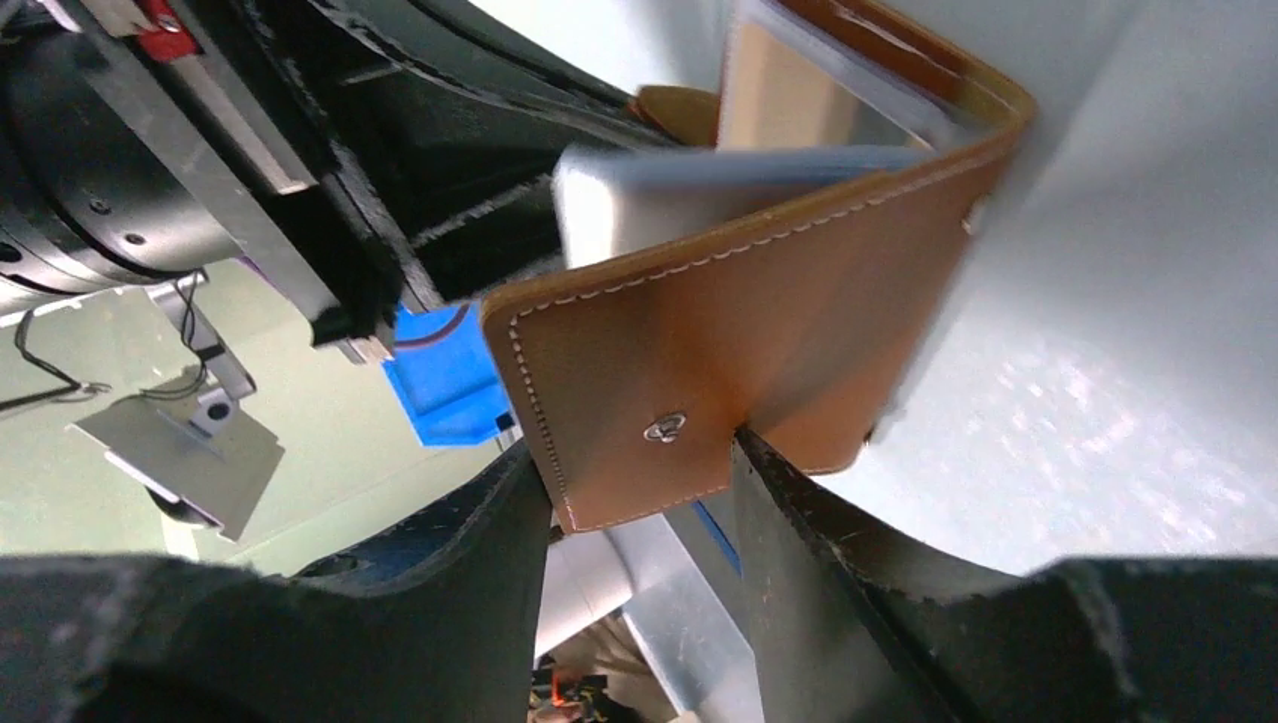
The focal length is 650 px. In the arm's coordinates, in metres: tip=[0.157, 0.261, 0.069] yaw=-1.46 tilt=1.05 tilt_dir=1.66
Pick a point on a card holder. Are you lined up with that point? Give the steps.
Card holder: at (752, 324)
Going straight down, the gripper lands at: (833, 346)
Gap right in the image ≈ 0.017 m, ignoring height (the point only appears left of the landing spot because of the viewpoint)
Gap up in the image ≈ 0.048 m
Image right, in the arm's axes = (cos(yaw), sin(yaw)) = (cos(-1.46), sin(-1.46)) = (0.111, -0.994)
Image up, in the arm's axes = (-sin(yaw), cos(yaw)) = (0.994, 0.111)
Move = gap right * image right + gap up * image up = 0.017 * (0.111, -0.994) + 0.048 * (0.994, 0.111) = (0.050, -0.012) m
Target = tip + move = (0.157, 0.261) + (0.050, -0.012) = (0.207, 0.249) m
Distance to move = sqrt(0.050^2 + (-0.012)^2) = 0.051 m
Lined up (within 0.02 m)? 0.051 >= 0.02, so no
